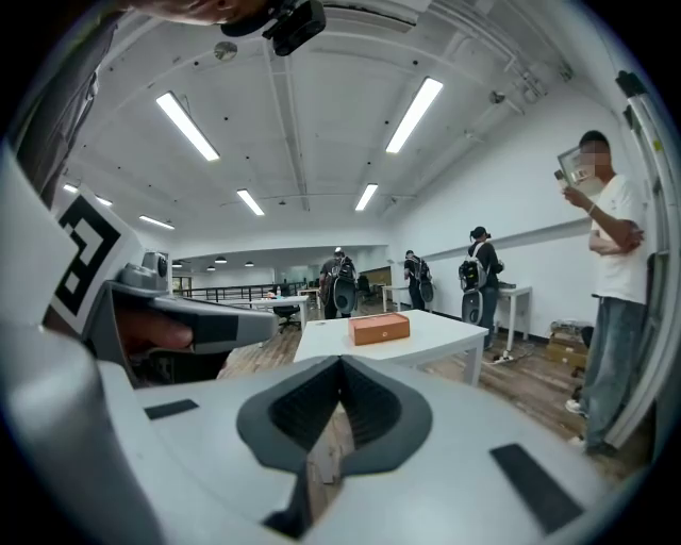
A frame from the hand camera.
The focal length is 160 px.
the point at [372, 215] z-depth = 511.4 cm.
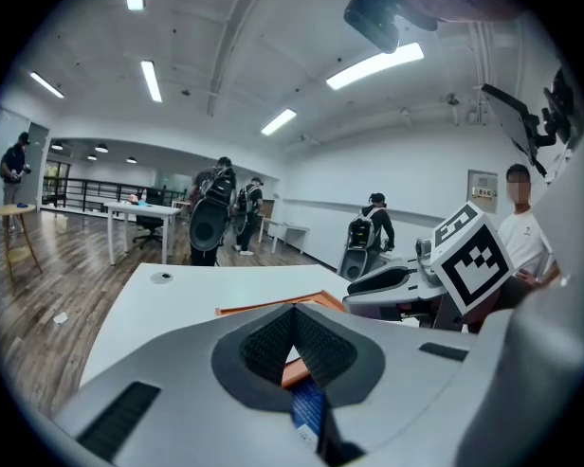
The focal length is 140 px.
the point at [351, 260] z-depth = 172.1 cm.
